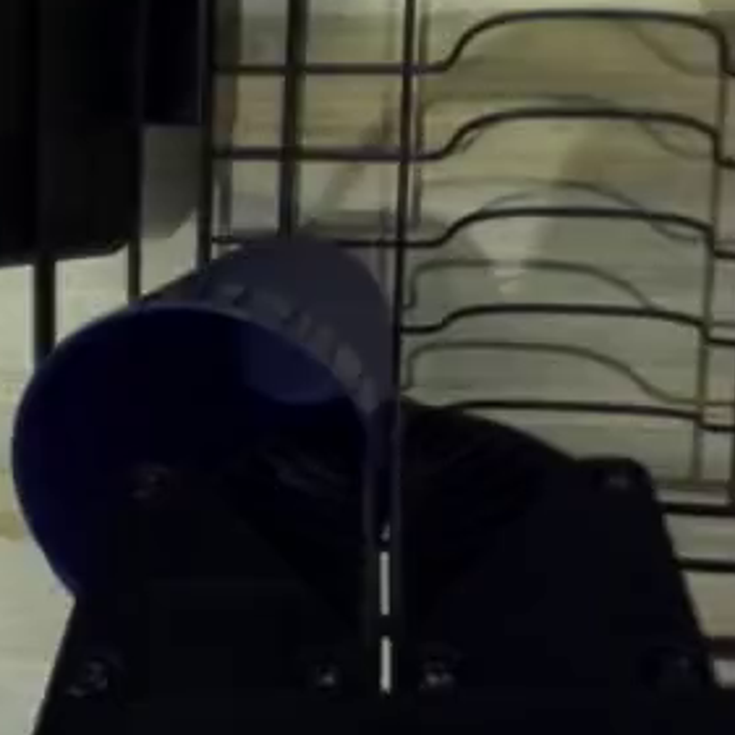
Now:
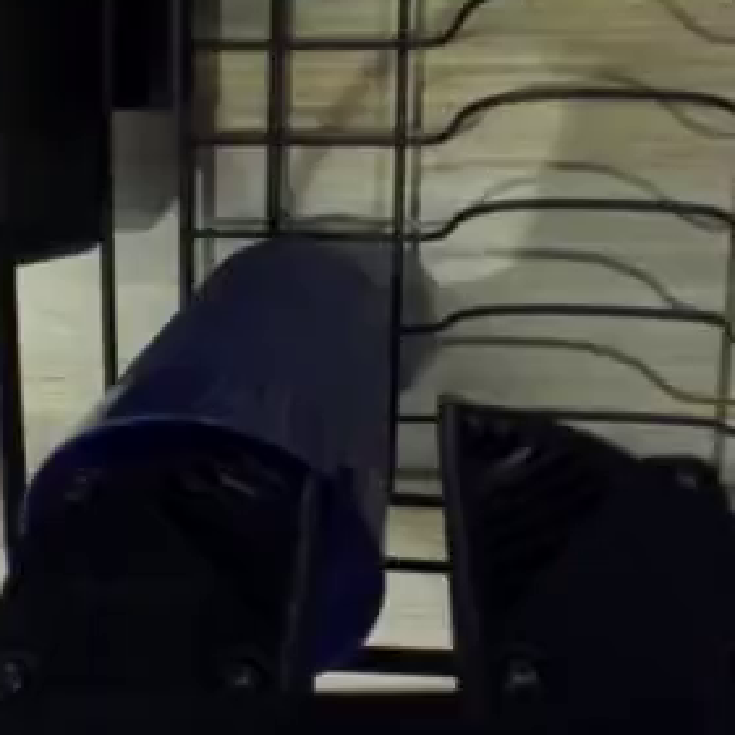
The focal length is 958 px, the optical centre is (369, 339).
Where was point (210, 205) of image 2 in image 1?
[226, 214]
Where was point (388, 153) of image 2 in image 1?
[392, 168]
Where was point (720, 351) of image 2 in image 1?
[698, 355]
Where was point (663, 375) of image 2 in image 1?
[644, 376]
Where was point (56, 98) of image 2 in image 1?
[95, 108]
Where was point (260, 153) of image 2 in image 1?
[273, 167]
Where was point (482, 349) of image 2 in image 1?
[473, 351]
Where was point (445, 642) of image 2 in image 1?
hidden
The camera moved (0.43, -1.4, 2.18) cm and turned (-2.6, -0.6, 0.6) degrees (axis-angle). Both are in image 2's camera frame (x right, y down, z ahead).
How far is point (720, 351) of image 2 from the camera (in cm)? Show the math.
Match in image 1: (698, 355)
Lens distortion: small
Without the rotation = (698, 355) rotated by (2.6, 0.6, -0.6) degrees = (709, 308)
Parallax in y = 308 - 351 = -43 px
Pixels from centre = 308 - 339 = -31 px
Depth = (focal length × move down - pixels from centre × move ahead) / parallax = (958 × (-1.4) - (-31) × 2.18) / (-43) = (-1341.2 - (-67.58)) / (-43) = -1273.62 / (-43) = 29.6 cm
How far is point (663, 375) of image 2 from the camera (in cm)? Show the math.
Match in image 1: (644, 376)
Lens distortion: small
Without the rotation = (644, 376) rotated by (2.6, 0.6, -0.6) degrees = (655, 330)
Parallax in y = 330 - 375 = -45 px
Pixels from centre = 330 - 339 = -9 px
Depth = (focal length × move down - pixels from centre × move ahead) / parallax = (958 × (-1.4) - (-9) × 2.18) / (-45) = (-1341.2 - (-19.62)) / (-45) = -1321.58 / (-45) = 29.4 cm
